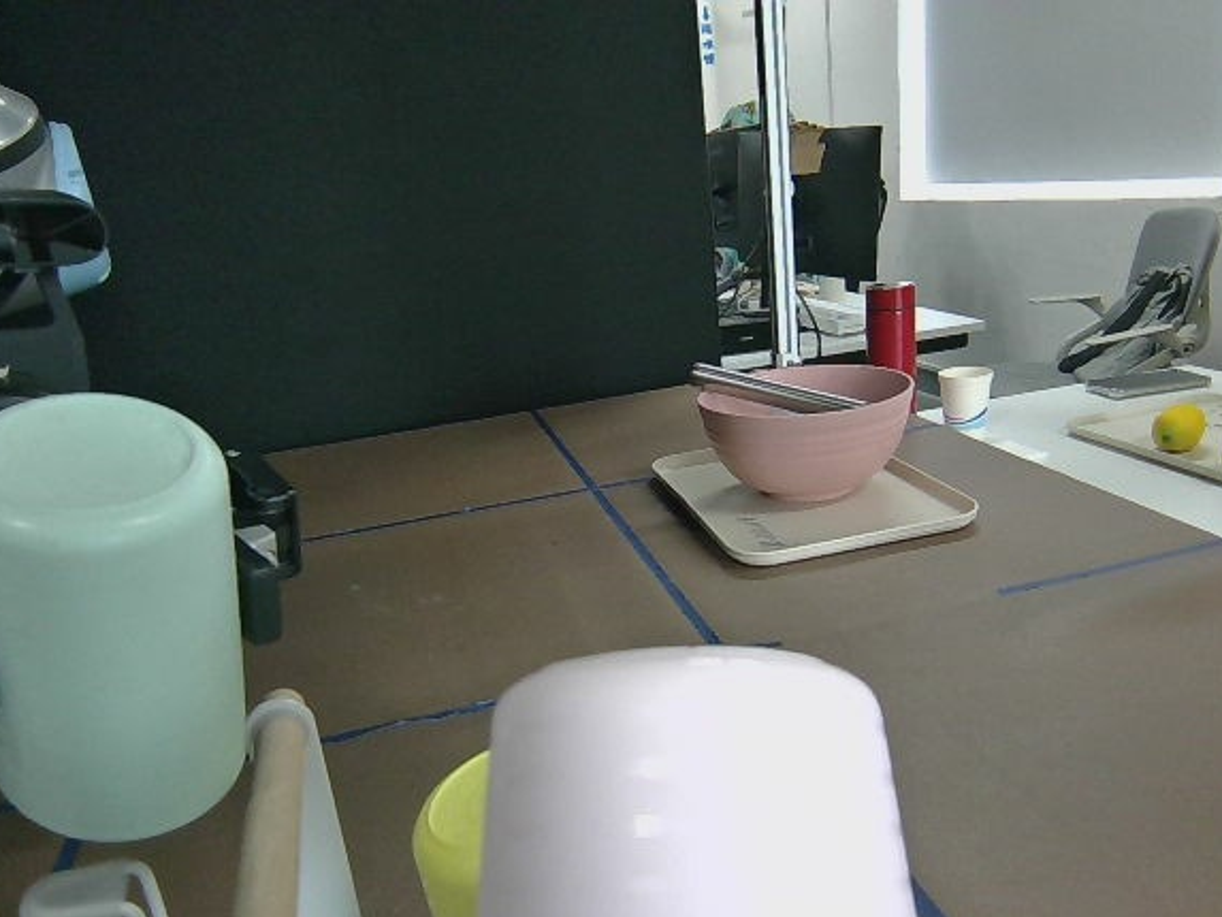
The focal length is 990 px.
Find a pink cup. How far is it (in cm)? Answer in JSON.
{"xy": [698, 832], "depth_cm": 11.0}
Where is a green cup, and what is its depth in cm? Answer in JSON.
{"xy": [99, 610], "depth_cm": 24.3}
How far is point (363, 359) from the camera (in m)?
1.34
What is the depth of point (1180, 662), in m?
0.58
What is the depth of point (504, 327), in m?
1.37
